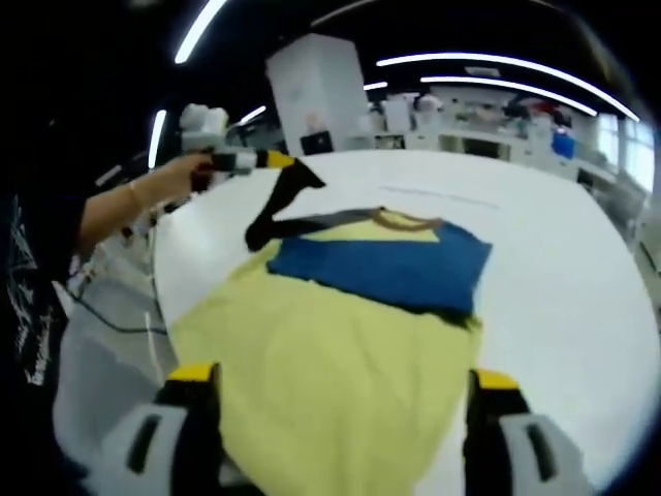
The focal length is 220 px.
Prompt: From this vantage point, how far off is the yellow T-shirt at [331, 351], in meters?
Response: 0.201 meters

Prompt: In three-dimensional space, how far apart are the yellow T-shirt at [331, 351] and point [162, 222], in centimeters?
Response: 119.7 centimeters

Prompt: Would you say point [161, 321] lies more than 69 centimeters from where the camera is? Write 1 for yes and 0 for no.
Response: 0

